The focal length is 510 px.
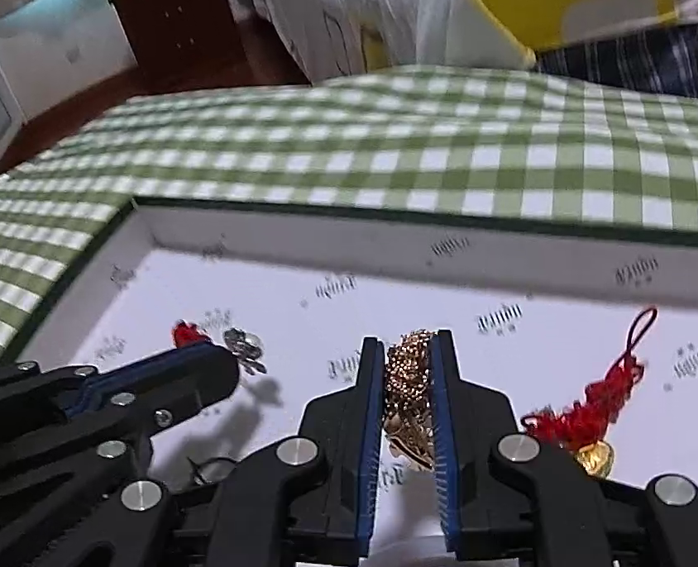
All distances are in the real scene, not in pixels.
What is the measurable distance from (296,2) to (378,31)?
501 mm

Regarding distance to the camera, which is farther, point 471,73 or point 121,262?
point 471,73

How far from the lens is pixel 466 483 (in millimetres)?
75

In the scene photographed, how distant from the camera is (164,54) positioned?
1841 mm

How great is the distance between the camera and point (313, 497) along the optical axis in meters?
0.08

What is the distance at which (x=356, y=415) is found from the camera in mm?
93

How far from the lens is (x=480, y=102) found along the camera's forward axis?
32.2cm

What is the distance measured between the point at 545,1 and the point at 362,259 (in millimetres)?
286

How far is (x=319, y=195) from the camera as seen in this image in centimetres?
27.9

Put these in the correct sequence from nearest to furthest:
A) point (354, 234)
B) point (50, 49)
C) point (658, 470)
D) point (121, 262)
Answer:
point (658, 470) → point (354, 234) → point (121, 262) → point (50, 49)

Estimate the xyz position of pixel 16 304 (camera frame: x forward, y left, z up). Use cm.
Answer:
(28.7, 22.4, -2.0)

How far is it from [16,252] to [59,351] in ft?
0.54

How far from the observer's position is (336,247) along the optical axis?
8.75 inches

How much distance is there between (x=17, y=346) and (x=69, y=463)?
14.8 centimetres

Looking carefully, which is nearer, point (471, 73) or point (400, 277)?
point (400, 277)

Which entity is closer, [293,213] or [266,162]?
[293,213]

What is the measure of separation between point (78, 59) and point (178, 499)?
8.451ft

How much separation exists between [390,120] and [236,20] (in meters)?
2.08

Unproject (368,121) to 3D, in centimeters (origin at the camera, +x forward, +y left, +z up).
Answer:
(31.9, -1.2, 10.6)

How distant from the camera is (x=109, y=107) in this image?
1.94 meters

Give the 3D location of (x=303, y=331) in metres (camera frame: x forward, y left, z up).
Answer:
(0.212, 0.019, -0.020)

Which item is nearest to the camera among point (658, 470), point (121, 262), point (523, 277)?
point (658, 470)

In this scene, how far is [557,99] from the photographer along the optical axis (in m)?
0.32
